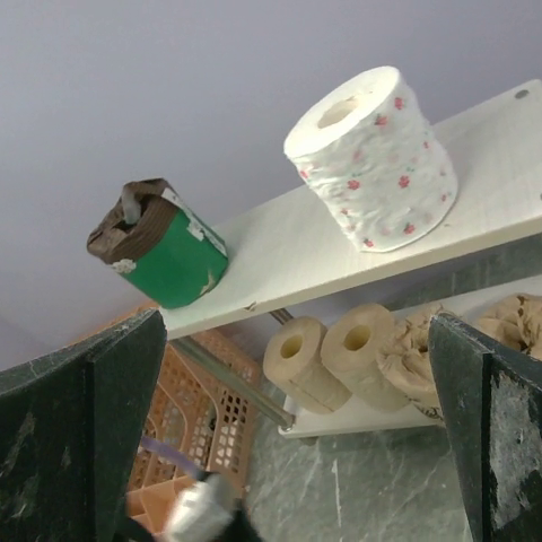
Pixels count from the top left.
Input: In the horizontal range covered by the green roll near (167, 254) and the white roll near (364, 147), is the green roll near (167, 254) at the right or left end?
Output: Left.
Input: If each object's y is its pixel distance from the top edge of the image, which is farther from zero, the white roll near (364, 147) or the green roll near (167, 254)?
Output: The green roll.
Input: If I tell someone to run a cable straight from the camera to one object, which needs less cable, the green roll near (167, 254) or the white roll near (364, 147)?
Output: The white roll.
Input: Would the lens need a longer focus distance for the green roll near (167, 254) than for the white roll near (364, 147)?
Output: Yes.
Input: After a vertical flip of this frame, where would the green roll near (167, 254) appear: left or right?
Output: Left.
